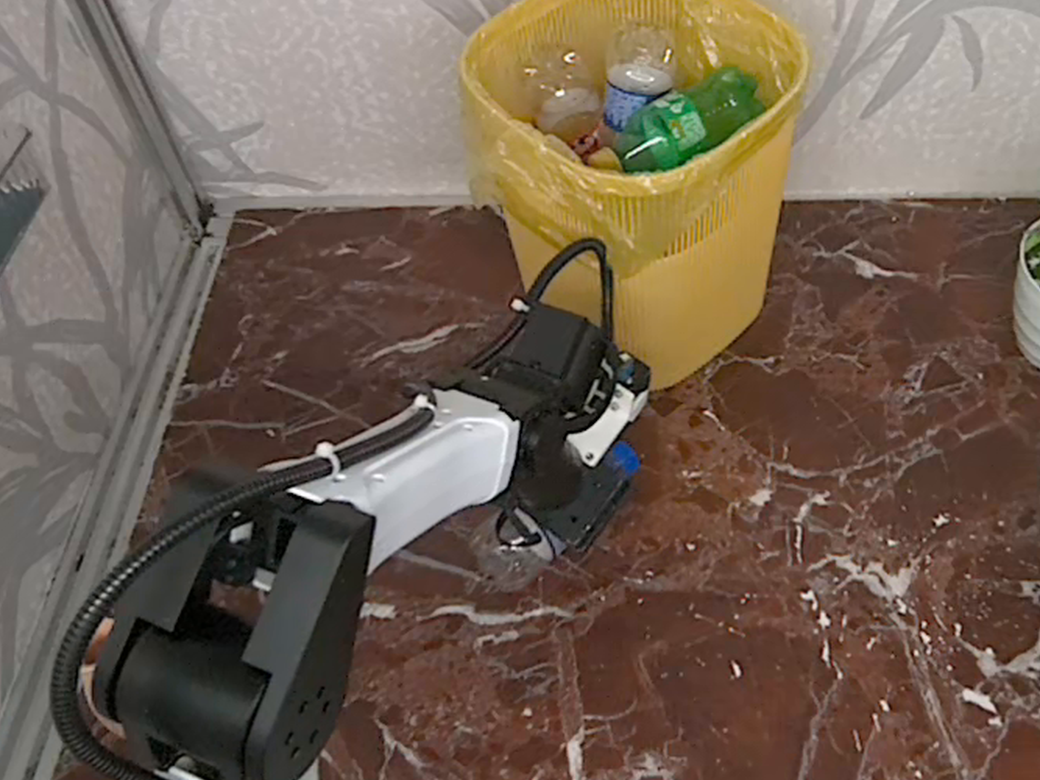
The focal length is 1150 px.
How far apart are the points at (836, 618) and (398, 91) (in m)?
0.667
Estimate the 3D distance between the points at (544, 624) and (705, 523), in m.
0.160
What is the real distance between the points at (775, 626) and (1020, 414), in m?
0.316
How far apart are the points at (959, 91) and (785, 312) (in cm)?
29.0
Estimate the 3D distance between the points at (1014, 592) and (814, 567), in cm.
16.6
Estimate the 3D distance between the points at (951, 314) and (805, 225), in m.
0.185
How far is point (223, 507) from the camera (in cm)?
49.4
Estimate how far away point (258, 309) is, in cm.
114.1
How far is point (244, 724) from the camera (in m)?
0.488
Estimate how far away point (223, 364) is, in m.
1.107
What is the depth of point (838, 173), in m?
1.246
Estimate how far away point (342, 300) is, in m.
1.154
